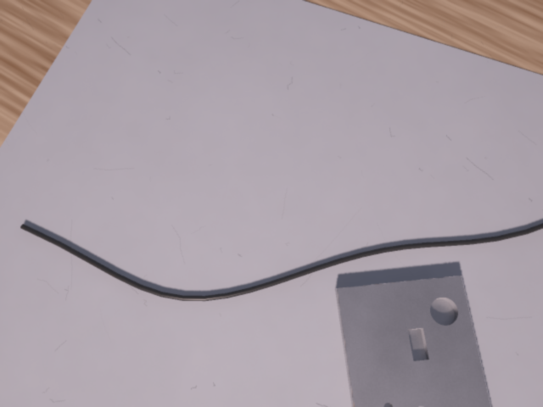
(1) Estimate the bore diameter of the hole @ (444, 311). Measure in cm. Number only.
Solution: 1.7
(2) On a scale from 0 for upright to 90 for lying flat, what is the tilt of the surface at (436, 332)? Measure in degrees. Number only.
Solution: 90
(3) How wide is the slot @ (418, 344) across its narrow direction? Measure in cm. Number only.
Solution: 0.9
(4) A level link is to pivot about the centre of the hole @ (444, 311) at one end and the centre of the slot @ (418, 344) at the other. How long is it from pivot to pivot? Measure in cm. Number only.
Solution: 2.6
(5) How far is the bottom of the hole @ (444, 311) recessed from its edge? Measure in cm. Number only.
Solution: 0.6
